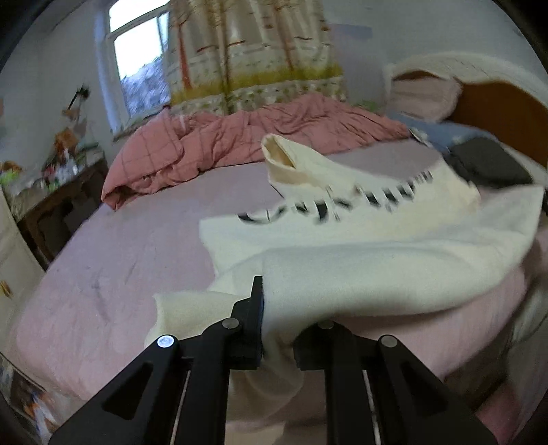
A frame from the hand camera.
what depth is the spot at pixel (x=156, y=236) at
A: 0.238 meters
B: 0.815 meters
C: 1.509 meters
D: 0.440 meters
D
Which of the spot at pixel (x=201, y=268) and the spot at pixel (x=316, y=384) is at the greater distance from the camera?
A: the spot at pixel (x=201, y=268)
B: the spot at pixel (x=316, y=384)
A
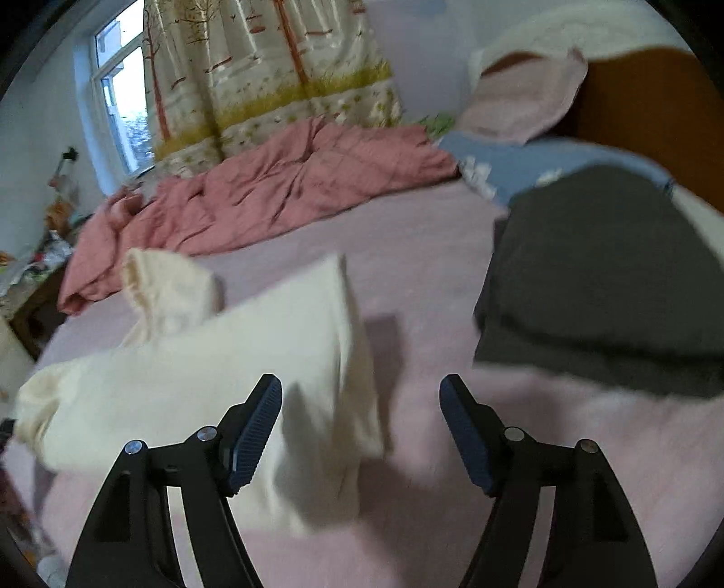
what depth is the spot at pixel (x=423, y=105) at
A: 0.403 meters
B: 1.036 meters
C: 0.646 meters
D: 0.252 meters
B
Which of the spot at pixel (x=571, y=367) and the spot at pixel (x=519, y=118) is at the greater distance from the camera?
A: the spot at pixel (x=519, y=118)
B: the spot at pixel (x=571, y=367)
A
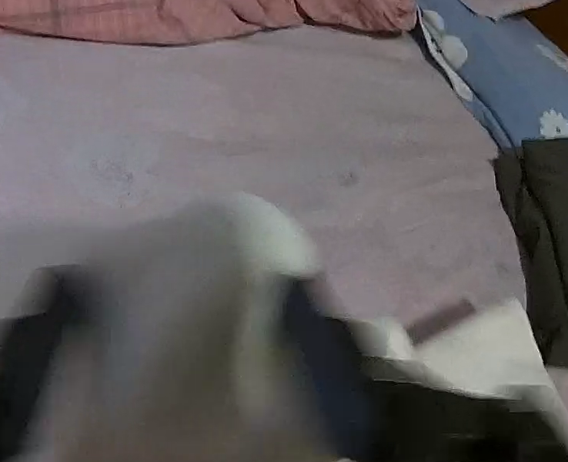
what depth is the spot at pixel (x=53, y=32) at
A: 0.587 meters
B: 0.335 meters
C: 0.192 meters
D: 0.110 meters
B
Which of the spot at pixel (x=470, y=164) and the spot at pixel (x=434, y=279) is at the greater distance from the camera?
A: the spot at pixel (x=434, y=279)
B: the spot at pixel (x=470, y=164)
B
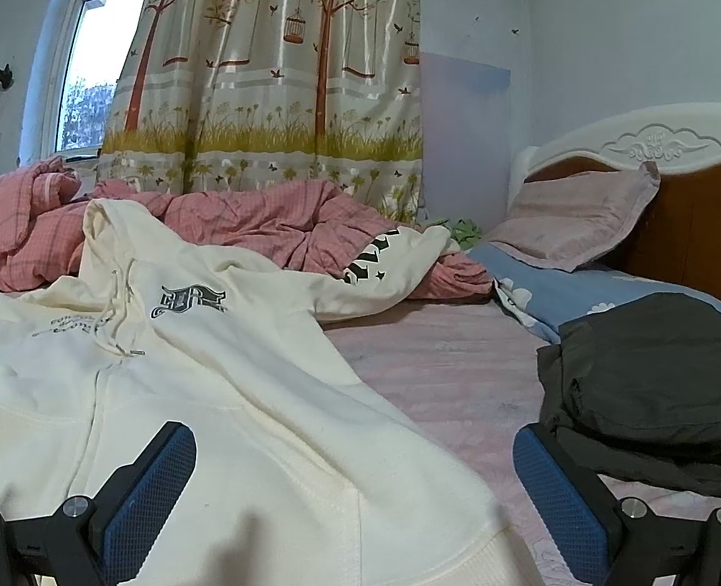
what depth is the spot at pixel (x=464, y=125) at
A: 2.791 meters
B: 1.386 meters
B
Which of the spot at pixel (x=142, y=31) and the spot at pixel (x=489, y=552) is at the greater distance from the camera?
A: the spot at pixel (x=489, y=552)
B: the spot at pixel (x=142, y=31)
B
